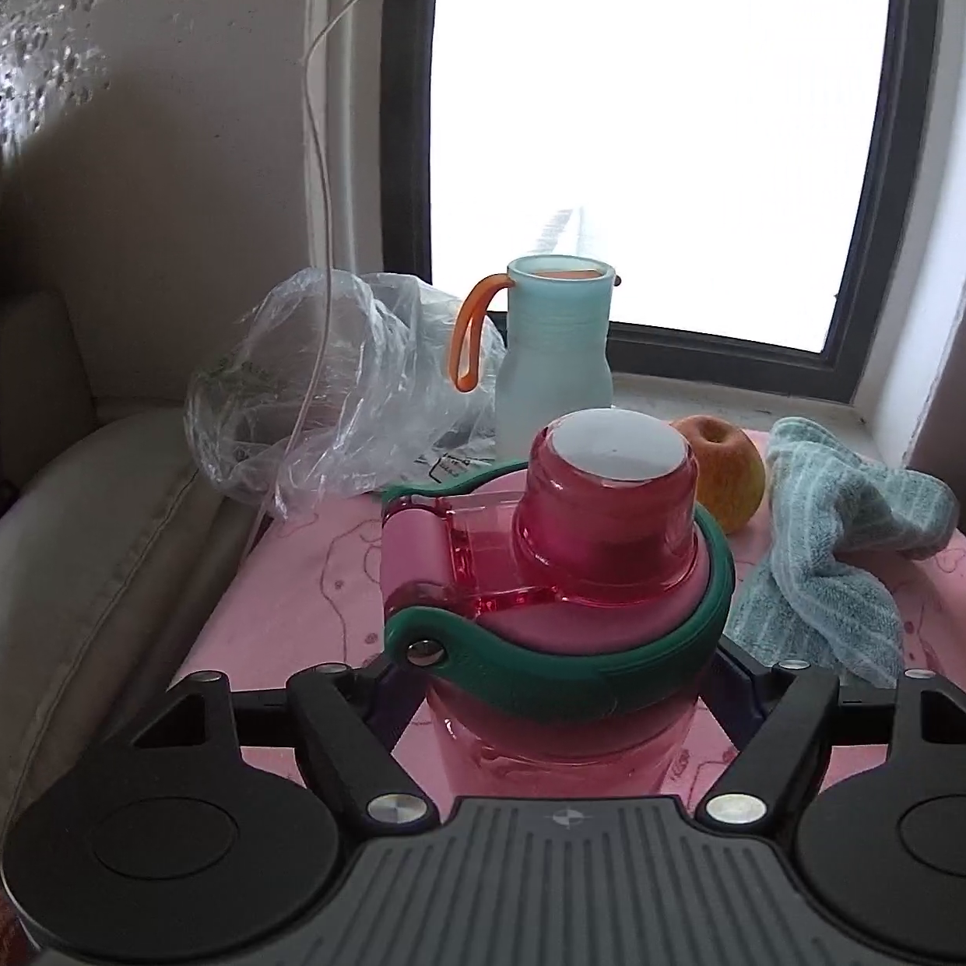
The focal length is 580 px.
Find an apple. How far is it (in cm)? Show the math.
Location: (728, 461)
Edges: (708, 415), (745, 523)
Size in pixels = √((745 − 708)² + (523 − 415)²) = 114 px
True size ≈ 7.3 cm
Distance from the camera = focal length × true size / size in pixels = 580 × 7.3 / 114 = 37.1 cm
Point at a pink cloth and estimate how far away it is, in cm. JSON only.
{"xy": [305, 598], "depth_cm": 29.8}
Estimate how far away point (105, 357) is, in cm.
45.2
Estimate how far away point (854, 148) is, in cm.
42.3
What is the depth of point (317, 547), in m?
0.33
